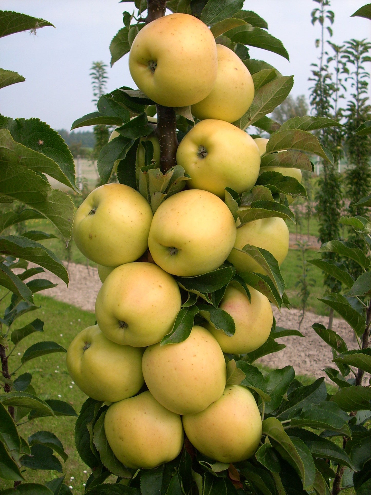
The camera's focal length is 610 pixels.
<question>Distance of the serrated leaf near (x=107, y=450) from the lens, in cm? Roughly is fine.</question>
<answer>It's roughly 57 centimetres from the lens.</answer>
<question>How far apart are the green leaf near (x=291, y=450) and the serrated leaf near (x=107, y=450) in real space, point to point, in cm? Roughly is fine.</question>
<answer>~17 centimetres</answer>
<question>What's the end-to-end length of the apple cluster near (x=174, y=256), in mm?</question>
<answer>That's around 401 millimetres.</answer>
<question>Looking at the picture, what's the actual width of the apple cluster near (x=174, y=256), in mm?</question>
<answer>183 millimetres or so.</answer>
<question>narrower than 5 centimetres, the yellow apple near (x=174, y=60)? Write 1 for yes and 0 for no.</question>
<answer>0</answer>
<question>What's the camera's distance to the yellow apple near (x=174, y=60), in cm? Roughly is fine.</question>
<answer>The camera is 52 centimetres from the yellow apple near (x=174, y=60).</answer>
